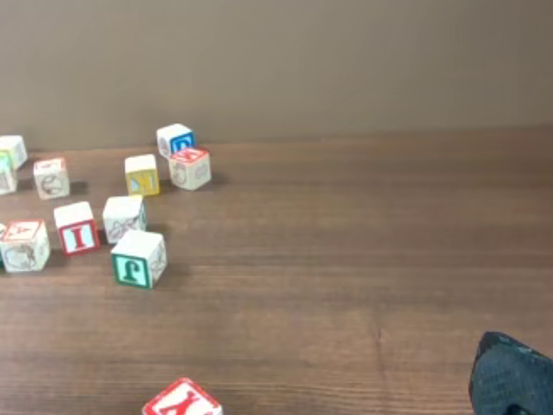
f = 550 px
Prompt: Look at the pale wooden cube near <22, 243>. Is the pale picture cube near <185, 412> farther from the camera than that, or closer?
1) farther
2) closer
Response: 2)

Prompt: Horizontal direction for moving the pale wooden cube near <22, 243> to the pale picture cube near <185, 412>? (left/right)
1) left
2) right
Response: 2)

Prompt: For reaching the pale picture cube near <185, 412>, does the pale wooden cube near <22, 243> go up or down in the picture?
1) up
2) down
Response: 2)

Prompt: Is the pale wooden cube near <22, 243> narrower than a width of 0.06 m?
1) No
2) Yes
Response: 2)

